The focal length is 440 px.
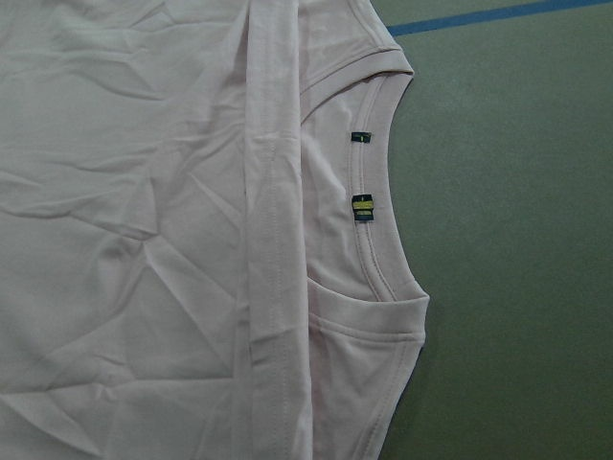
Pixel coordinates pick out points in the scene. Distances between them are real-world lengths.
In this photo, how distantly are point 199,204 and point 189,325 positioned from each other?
0.077m

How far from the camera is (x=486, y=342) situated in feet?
0.729

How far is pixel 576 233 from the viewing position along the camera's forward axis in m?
0.235

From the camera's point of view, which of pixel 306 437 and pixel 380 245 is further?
pixel 380 245

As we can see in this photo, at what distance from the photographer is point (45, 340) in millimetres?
265

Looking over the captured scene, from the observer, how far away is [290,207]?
0.265 meters

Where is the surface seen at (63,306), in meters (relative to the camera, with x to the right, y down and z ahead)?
(-0.150, 0.048, 0.273)

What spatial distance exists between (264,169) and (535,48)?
0.192 metres

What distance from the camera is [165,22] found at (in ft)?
1.190

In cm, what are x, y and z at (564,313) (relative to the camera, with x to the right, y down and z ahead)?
(12.8, 4.3, 22.1)

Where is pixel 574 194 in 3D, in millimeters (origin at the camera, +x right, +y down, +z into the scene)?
(147, -19, 244)

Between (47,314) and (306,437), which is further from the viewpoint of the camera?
(47,314)

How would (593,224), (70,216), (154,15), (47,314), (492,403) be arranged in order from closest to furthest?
(492,403) < (593,224) < (47,314) < (70,216) < (154,15)

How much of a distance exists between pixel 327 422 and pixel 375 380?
0.104 ft

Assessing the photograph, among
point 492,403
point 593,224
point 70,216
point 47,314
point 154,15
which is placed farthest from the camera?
point 154,15

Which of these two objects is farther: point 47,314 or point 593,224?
point 47,314

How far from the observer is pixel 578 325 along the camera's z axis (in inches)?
8.56

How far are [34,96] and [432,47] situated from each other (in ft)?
1.016

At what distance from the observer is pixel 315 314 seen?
0.242 metres

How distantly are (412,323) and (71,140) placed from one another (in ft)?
0.900

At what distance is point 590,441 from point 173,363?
0.208 metres

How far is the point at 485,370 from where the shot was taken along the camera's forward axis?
0.217 m

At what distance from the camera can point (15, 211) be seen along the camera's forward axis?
0.309 meters
